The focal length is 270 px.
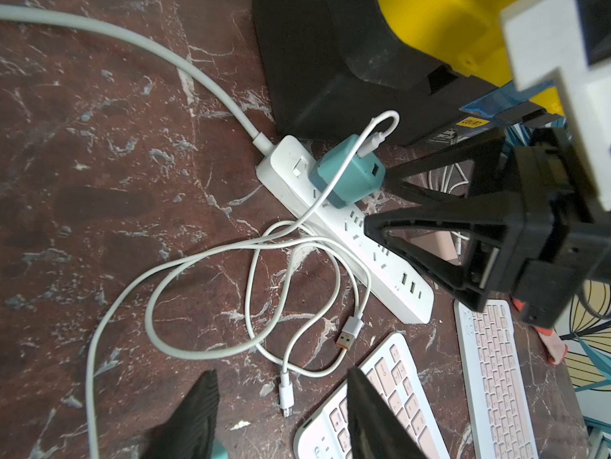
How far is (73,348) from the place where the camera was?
0.135m

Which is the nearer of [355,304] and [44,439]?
[44,439]

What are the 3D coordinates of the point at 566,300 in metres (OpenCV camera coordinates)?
(0.124, 0.032, 0.141)

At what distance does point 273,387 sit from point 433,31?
23.1 cm

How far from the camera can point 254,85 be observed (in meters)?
0.249

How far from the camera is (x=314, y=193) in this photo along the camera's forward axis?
9.10 inches

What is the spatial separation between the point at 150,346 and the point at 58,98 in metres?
0.156

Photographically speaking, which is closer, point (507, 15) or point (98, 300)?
point (507, 15)

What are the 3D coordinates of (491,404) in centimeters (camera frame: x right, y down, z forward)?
(23.2, 20.6, 36.3)

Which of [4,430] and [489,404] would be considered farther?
[489,404]

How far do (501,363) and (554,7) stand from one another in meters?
0.427

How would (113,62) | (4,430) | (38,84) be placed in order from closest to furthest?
(4,430) < (38,84) < (113,62)

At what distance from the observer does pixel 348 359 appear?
0.248m

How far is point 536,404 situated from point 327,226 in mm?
469

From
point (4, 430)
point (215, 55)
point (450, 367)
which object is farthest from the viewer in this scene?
point (450, 367)

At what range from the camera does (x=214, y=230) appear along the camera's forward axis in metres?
0.197

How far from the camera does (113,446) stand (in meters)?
0.137

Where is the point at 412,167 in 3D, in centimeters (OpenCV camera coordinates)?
(7.9, -4.4, 21.1)

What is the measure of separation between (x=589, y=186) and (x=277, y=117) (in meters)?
0.206

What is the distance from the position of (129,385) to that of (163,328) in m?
0.033

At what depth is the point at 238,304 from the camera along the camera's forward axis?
0.196 m

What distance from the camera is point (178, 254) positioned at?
17.9 centimetres

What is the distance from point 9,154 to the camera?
13.5 centimetres
